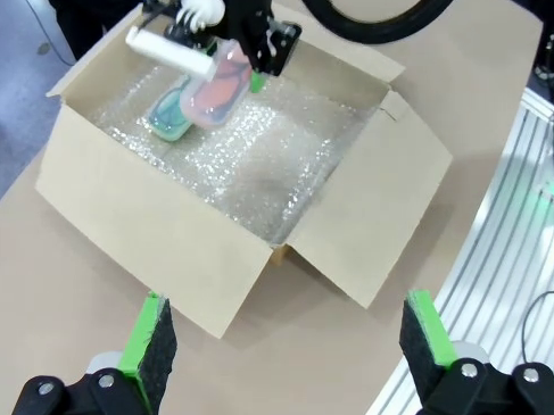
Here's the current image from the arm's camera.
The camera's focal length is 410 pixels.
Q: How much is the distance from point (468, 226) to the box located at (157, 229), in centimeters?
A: Close to 41.1 centimeters.
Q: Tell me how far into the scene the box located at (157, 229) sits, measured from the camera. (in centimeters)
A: I'd say 45.7 centimeters.
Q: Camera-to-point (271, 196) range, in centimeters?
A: It's 53.7 centimeters away.
